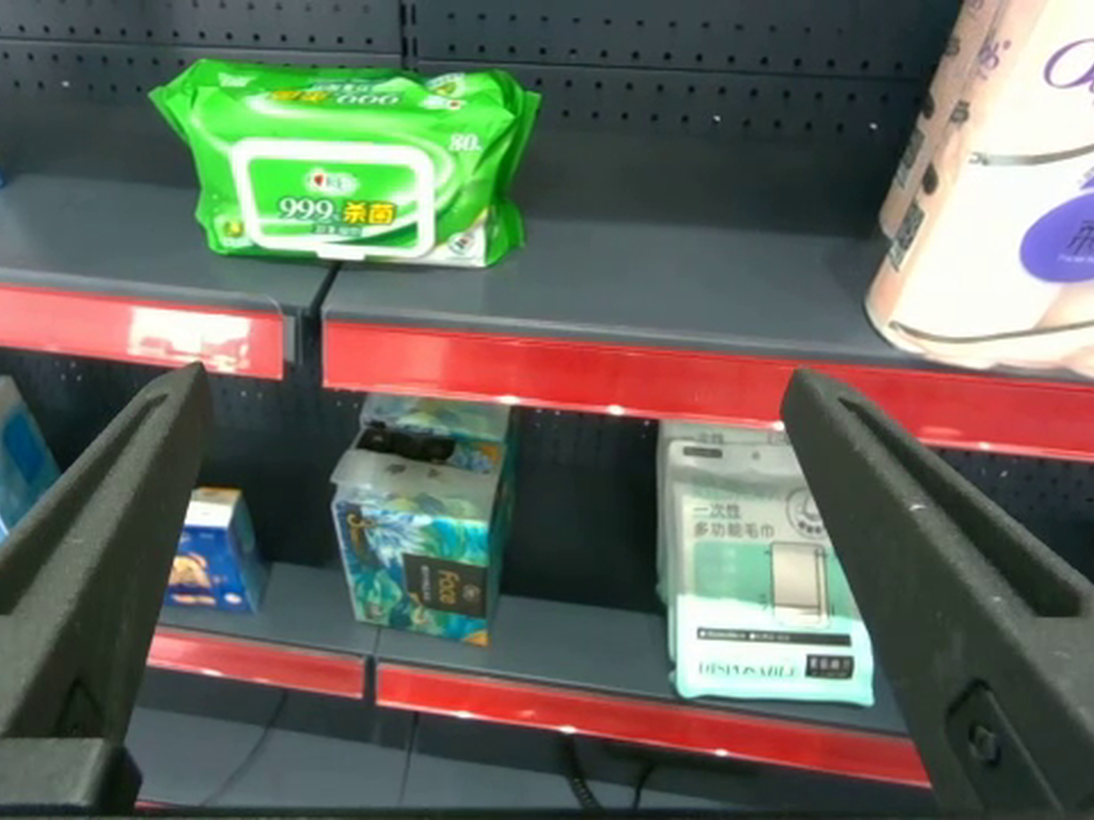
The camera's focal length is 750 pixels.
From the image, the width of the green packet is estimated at 11.1 centimeters.
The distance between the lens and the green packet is 41.3 centimeters.
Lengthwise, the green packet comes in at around 18.5 centimeters.
